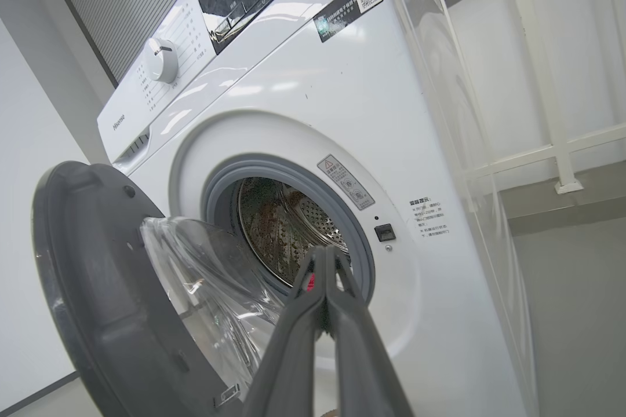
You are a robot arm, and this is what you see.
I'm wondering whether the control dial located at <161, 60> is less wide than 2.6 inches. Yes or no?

yes

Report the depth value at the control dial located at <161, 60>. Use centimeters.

36.1

